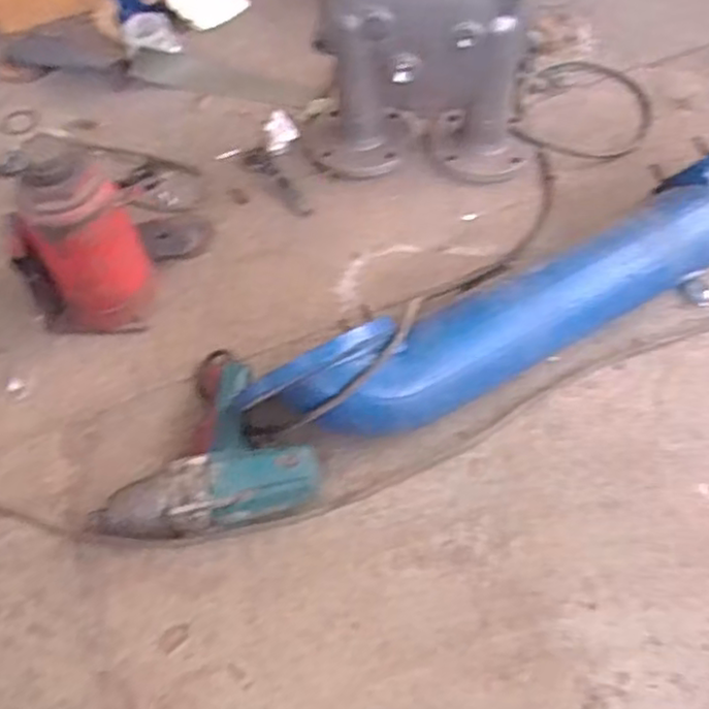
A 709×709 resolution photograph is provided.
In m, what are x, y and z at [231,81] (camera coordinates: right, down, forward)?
(-0.222, -0.495, 1.286)

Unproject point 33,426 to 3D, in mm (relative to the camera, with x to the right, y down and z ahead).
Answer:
(-402, 90, 910)

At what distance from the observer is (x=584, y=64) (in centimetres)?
125.6

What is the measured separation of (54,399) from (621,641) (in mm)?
728

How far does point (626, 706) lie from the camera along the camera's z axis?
2.308 ft

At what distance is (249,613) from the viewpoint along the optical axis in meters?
0.769

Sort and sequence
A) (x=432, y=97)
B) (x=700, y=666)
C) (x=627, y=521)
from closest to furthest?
1. (x=700, y=666)
2. (x=627, y=521)
3. (x=432, y=97)

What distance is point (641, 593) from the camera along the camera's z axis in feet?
2.480

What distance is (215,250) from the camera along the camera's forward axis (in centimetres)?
108.1

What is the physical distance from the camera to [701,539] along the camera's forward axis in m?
0.783

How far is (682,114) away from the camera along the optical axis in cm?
116.2

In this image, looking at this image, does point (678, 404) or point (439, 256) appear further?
point (439, 256)

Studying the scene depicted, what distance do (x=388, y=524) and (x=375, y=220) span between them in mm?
479

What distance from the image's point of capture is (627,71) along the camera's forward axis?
1.314 metres

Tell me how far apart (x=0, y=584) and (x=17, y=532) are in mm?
58

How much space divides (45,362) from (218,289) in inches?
9.90

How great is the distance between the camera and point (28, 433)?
0.903m

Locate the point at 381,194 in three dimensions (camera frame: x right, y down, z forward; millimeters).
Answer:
(42, -251, 1117)

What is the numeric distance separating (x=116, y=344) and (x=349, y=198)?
41.1 cm

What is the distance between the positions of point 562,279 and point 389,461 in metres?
0.306

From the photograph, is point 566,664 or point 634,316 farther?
point 634,316

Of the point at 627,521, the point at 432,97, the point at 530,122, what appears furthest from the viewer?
the point at 530,122

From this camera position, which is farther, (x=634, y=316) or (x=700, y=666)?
(x=634, y=316)
